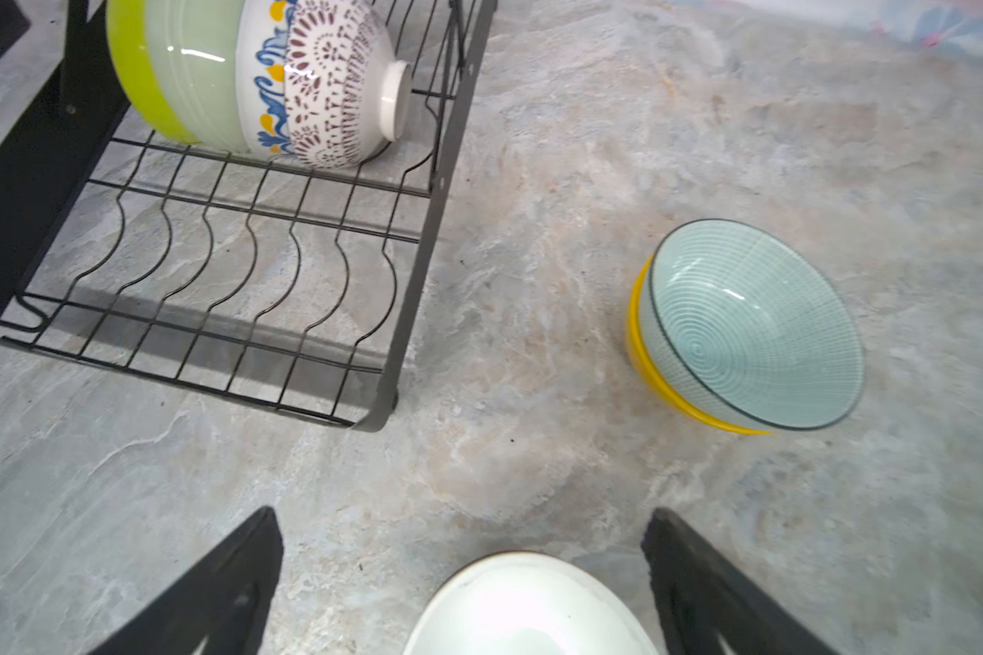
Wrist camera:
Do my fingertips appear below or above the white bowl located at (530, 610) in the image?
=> Above.
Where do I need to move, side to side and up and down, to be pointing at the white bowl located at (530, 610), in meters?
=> 0.032 to the right; 0.135 down
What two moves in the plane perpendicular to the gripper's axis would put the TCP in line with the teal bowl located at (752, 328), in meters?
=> 0.180 to the right; 0.032 down
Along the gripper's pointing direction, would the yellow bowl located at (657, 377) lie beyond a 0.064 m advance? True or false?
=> True.
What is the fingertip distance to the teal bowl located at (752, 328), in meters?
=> 0.239
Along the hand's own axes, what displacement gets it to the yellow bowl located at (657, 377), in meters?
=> 0.103 to the right; 0.039 down; 0.114 forward
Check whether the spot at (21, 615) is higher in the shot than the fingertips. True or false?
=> False.
